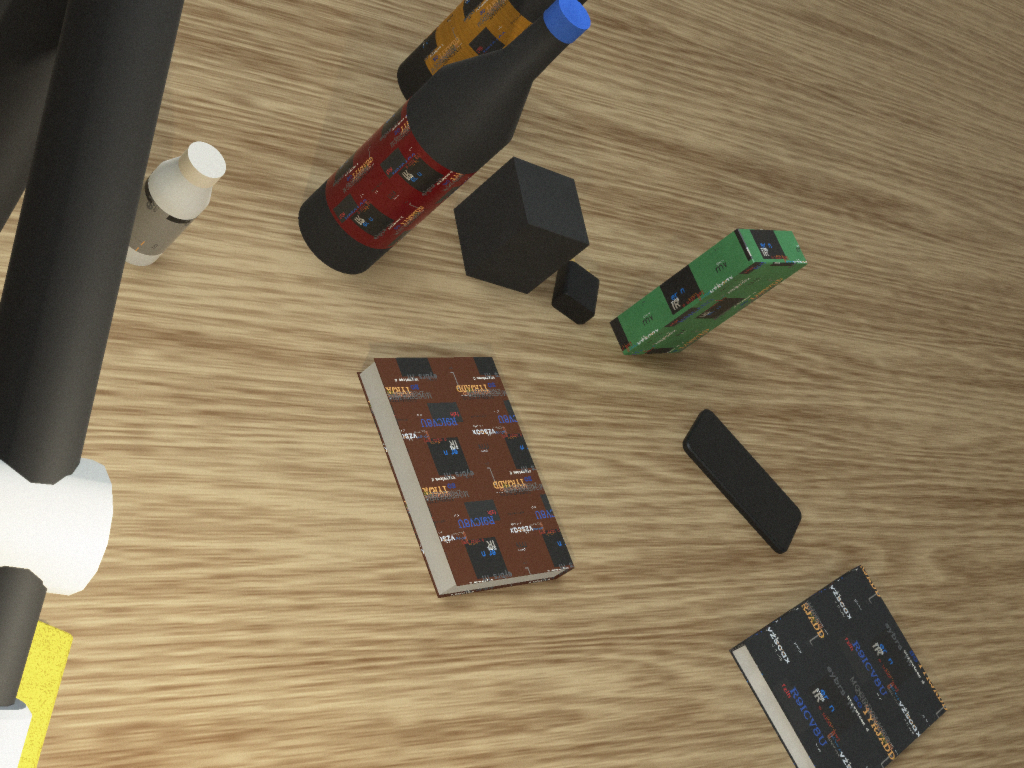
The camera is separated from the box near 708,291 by 142 centimetres.
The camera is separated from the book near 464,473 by 123 centimetres.
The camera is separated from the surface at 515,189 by 136 centimetres.
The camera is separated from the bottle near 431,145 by 118 centimetres.
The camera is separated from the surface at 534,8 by 136 centimetres.
